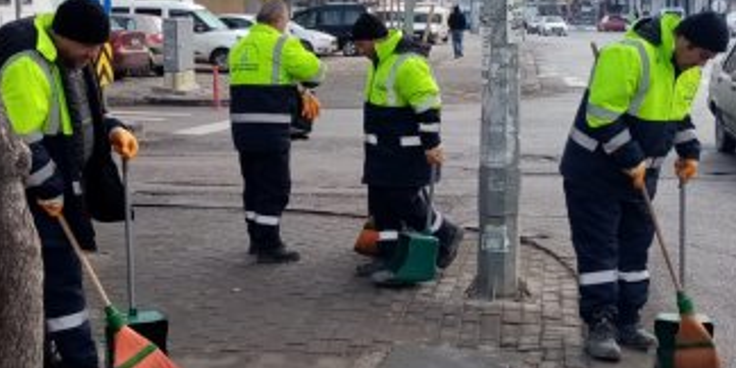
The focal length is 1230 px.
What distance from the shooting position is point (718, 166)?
13778 mm

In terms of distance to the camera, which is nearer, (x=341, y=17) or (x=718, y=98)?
(x=718, y=98)

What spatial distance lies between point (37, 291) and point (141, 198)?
725cm

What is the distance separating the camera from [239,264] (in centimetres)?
836

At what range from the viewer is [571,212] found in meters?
6.35

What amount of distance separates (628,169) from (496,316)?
1.24 meters

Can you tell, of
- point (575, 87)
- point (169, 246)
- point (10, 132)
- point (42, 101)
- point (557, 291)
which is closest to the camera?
point (10, 132)

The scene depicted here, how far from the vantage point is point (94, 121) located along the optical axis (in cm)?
562

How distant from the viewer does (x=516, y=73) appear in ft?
23.5

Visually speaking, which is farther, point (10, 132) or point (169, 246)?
point (169, 246)

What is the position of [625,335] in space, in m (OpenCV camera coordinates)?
(1.33, 0.78, 6.42)

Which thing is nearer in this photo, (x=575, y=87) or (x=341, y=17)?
(x=575, y=87)

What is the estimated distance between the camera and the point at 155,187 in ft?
39.8

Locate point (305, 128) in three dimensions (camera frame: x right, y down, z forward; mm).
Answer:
(-441, -390, 8689)

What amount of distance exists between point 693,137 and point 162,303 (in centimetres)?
315

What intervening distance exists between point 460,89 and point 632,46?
1924cm

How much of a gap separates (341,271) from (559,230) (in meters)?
2.56

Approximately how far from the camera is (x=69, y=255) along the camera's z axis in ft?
17.7

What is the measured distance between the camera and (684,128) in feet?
21.6

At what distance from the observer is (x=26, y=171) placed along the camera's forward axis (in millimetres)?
4123

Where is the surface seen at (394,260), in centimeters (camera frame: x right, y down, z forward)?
(16, 47, 761)

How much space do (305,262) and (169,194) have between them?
360 centimetres

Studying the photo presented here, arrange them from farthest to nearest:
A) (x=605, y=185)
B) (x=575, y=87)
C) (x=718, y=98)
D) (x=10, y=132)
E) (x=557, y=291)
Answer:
(x=575, y=87)
(x=718, y=98)
(x=557, y=291)
(x=605, y=185)
(x=10, y=132)
